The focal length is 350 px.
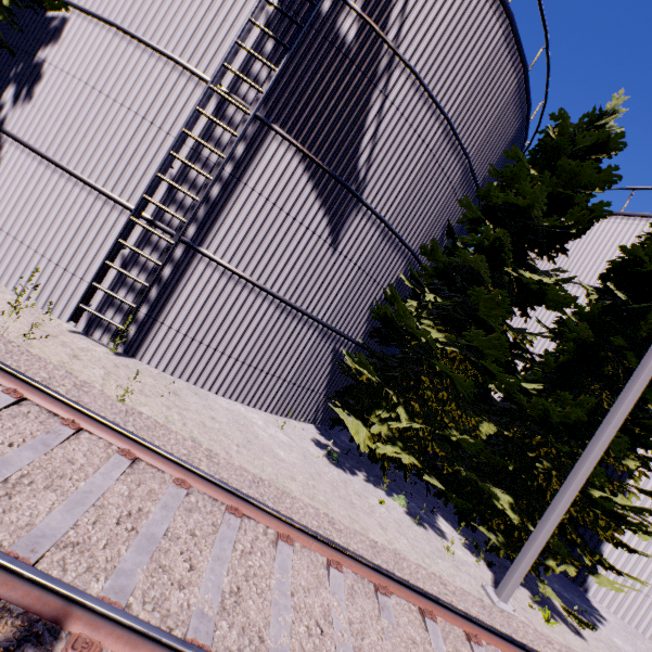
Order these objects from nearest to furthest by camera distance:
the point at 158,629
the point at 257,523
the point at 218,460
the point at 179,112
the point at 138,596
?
the point at 158,629, the point at 138,596, the point at 257,523, the point at 218,460, the point at 179,112

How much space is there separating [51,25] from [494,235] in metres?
11.2

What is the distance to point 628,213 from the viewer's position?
1301 centimetres

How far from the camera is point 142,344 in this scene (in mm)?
7586

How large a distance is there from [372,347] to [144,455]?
7600mm

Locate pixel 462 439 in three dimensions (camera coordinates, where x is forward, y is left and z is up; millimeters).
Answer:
(8105, -3134, -2614)

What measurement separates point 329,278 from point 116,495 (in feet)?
20.8

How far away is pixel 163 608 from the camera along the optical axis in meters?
3.01

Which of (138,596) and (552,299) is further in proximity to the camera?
(552,299)

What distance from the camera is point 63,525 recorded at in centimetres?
313

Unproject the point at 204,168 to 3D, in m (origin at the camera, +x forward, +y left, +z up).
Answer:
(7.27, 2.59, 3.35)

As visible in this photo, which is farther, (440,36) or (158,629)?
(440,36)

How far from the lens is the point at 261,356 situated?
860 centimetres

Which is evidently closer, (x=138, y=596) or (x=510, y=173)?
(x=138, y=596)

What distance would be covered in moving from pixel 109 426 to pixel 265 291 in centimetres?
449

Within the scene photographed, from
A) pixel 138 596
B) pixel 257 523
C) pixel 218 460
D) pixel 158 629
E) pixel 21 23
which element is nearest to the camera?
pixel 158 629

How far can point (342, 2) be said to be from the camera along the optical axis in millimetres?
7323

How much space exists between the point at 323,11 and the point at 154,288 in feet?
22.8

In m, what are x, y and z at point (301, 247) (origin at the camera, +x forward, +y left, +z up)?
(8.21, 0.60, 1.86)

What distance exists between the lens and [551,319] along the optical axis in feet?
44.1

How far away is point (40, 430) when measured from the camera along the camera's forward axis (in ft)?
13.2

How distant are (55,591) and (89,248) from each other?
6.64 meters

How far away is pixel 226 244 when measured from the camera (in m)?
7.63
